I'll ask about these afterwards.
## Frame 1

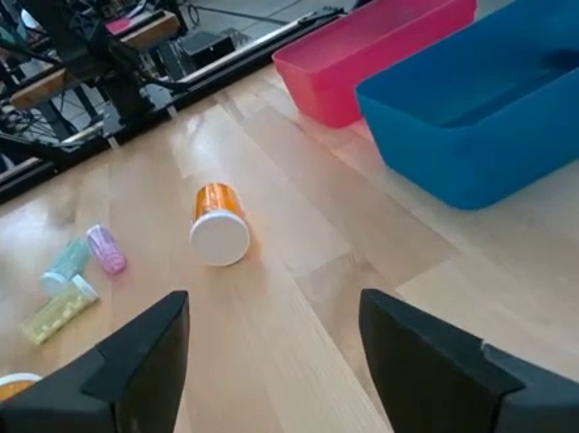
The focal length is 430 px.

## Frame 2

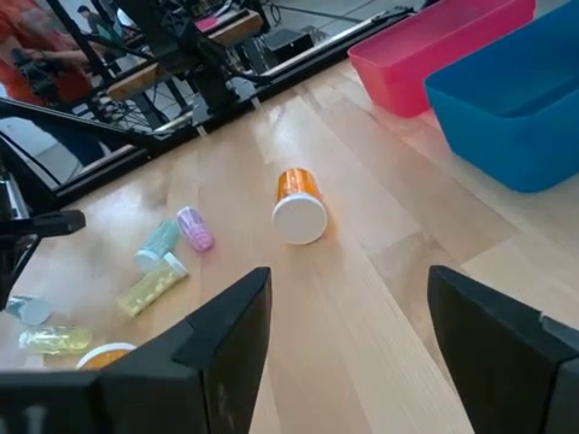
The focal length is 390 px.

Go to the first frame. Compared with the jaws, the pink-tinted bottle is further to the left in the image.
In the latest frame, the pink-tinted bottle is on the left.
